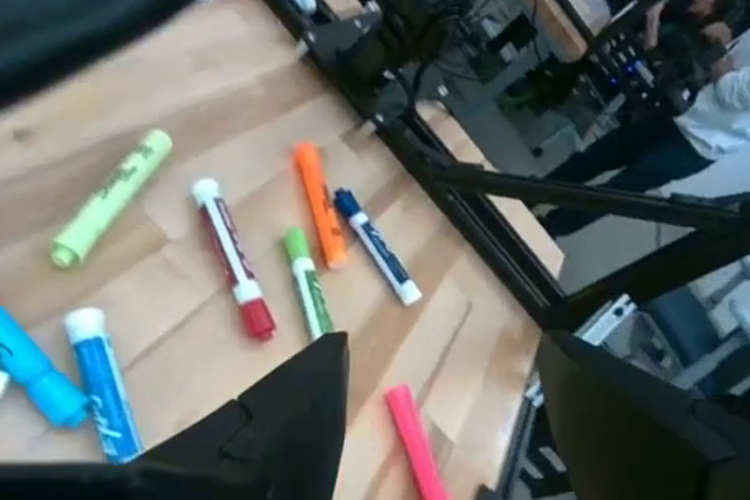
Question: Camera view: the light green marker seen at (72,245) left or right of the gripper?
Answer: Looks like left.

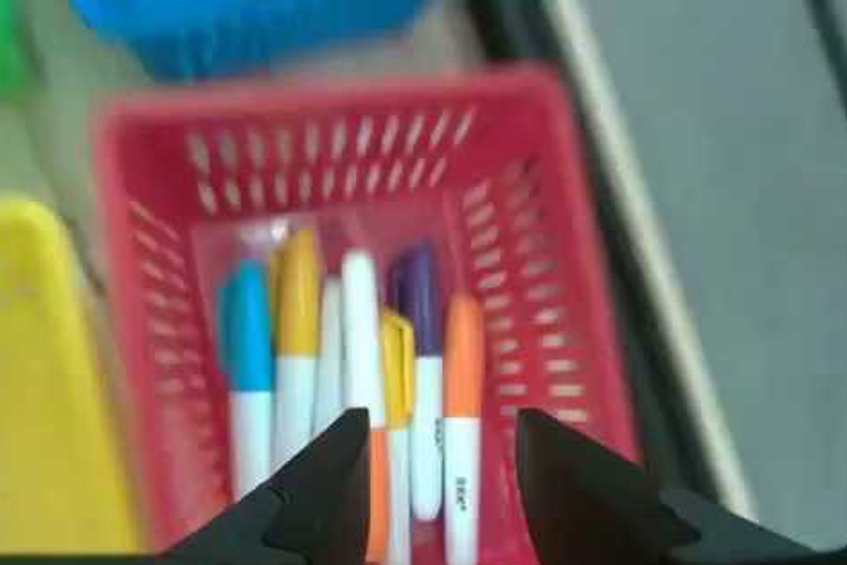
Question: Camera view: the orange-and-white marker seen at (466,326) left or right of the gripper?
Answer: Looks like right.

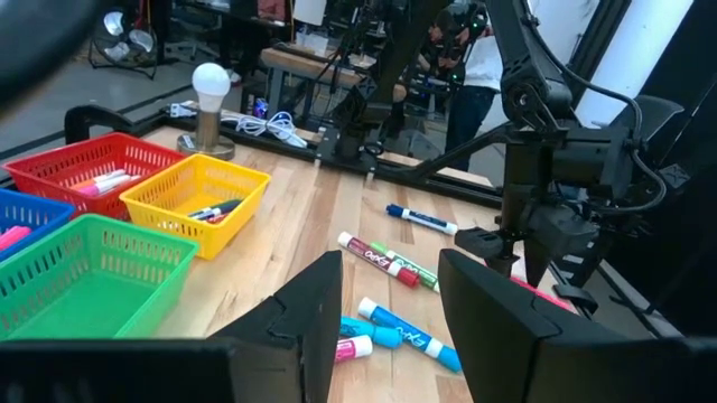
Question: Camera view: the pink marker seen at (354,347) left or right of the gripper?
Answer: Looks like left.

